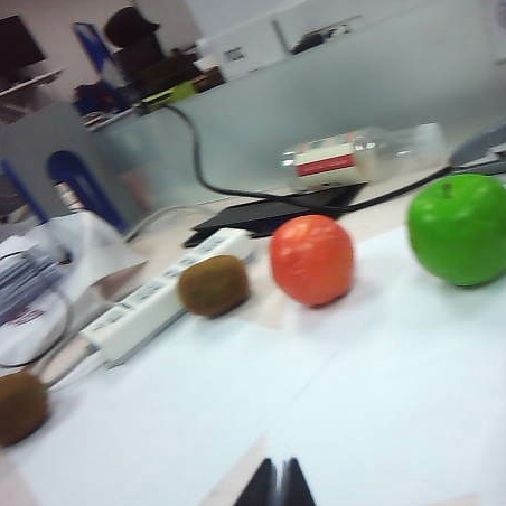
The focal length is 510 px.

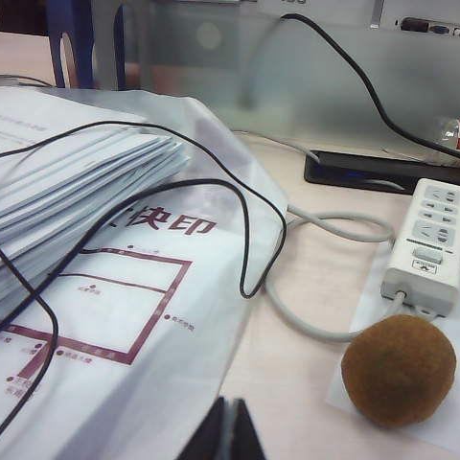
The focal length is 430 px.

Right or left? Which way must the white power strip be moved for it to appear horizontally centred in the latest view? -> Left.
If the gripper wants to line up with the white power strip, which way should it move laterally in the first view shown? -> Left.
